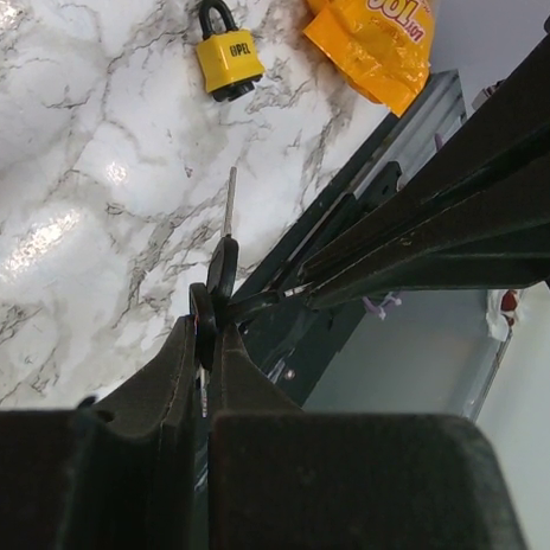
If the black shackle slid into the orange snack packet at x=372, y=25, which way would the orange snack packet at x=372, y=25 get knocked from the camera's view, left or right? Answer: Right.
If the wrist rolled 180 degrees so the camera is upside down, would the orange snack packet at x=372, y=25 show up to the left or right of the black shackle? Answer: Left.
